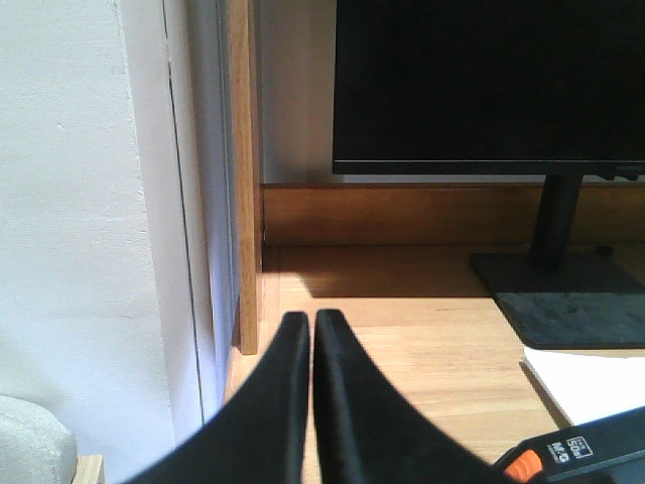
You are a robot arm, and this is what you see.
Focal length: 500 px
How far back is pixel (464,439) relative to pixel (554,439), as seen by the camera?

7.0cm

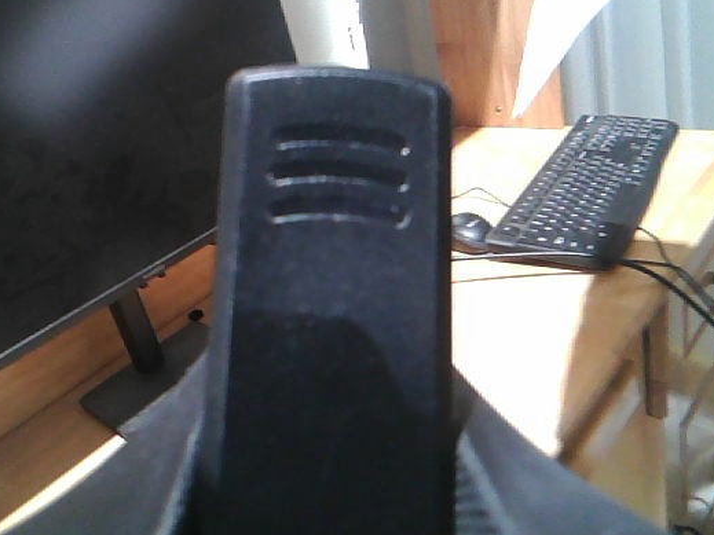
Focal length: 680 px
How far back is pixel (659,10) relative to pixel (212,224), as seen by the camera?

66.3cm

